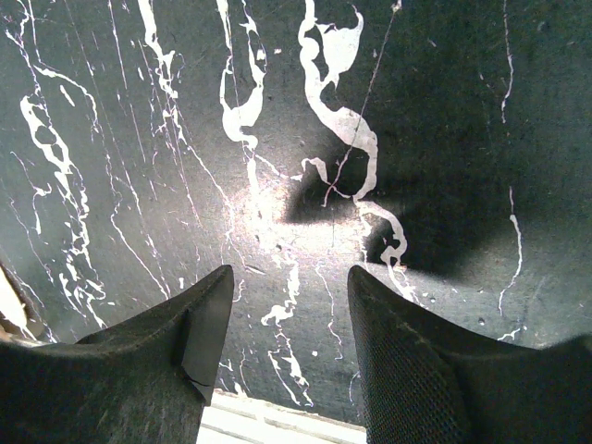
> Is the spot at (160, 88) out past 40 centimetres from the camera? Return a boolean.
False
